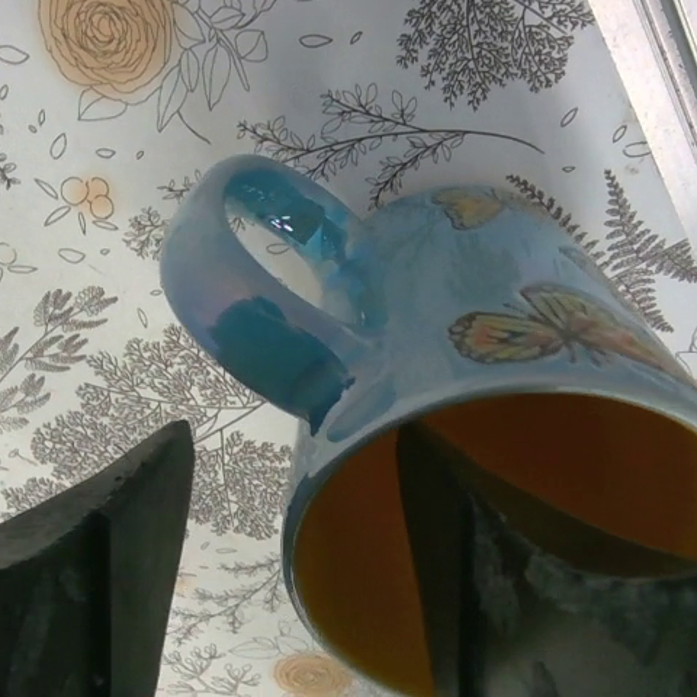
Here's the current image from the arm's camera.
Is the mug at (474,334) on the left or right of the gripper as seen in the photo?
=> Pretty sure it's right.
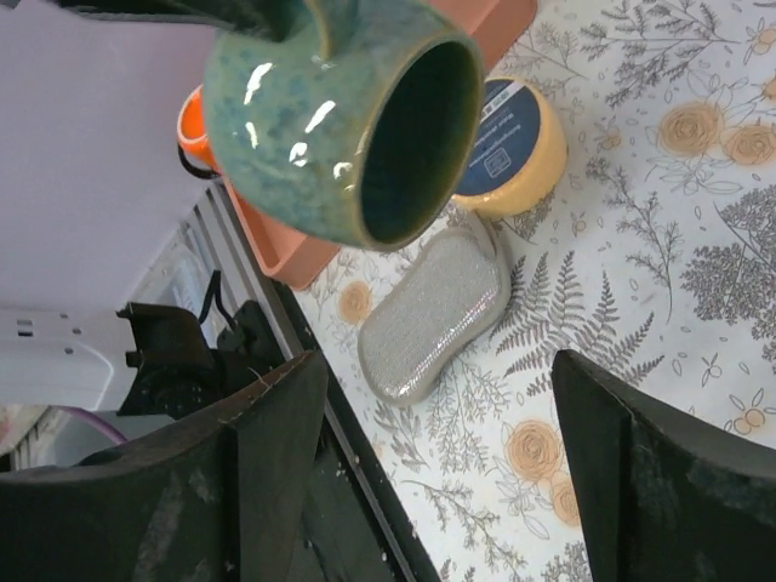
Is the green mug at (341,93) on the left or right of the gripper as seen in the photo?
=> Pretty sure it's left.
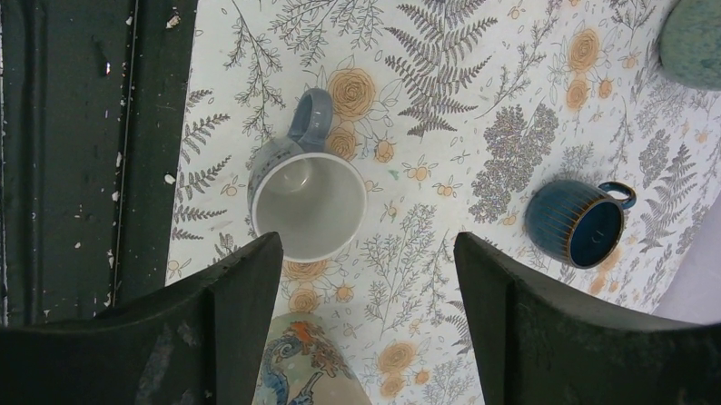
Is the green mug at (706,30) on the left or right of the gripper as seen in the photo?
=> Pretty sure it's right.
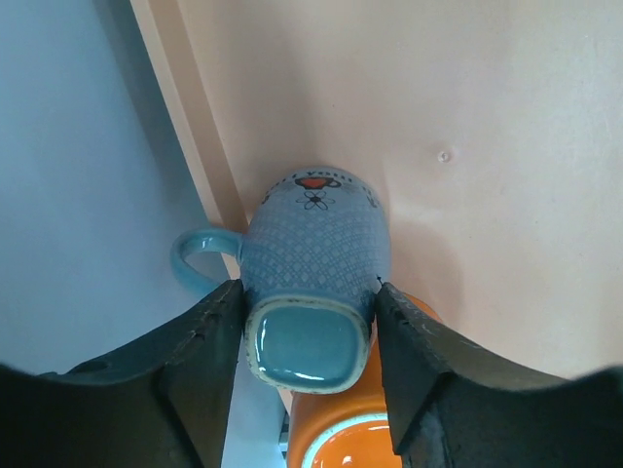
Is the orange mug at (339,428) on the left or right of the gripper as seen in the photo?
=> Pretty sure it's right.
